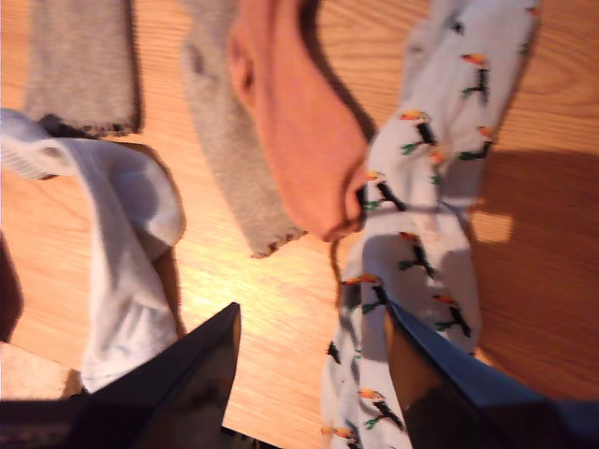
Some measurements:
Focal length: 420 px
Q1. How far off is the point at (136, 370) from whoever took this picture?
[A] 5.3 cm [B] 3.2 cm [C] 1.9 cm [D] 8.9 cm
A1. [D]

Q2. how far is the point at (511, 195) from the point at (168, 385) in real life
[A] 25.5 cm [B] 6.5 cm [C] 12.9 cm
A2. [A]

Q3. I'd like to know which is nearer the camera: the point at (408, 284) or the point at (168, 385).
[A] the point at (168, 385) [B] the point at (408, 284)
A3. [A]

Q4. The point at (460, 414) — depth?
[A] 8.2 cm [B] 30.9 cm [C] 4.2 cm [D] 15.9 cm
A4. [A]

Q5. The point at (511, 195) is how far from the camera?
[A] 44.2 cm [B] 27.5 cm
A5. [B]

